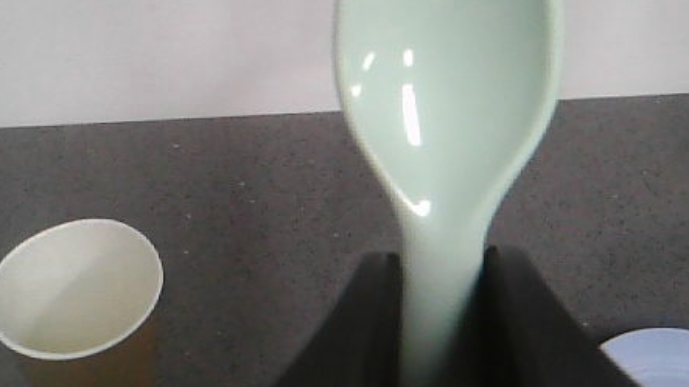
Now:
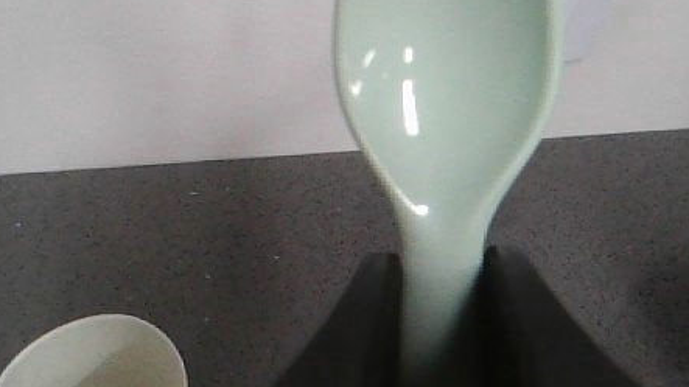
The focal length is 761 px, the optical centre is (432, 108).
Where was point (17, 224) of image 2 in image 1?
[13, 170]
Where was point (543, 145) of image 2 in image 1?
hidden
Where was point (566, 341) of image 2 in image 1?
on the gripper
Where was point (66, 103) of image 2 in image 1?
[58, 59]
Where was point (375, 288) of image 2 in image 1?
on the gripper
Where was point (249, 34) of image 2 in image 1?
out of view
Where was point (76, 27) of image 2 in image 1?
out of view
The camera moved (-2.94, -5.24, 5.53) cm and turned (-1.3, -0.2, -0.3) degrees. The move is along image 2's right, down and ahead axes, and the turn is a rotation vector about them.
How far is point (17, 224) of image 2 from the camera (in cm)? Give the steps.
Same point in image 1: (13, 170)
Lens distortion: small
With the camera's turn undone = (13, 170) rotated by (1.3, 0.2, 0.3) degrees = (17, 150)
Disparity in y = 150 - 224 = -74 px
Pixels from centre = 150 - 108 = 42 px
Depth = (focal length * move down - pixels from centre * move ahead) / disparity = (761 * (-5.24) - 42 * 5.53) / (-74) = (-3987.64 - 232.26) / (-74) = -4219.9 / (-74) = 57.0 cm
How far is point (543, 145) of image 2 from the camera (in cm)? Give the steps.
Same point in image 1: hidden, so can't triangulate
Depth ~ 74.0 cm
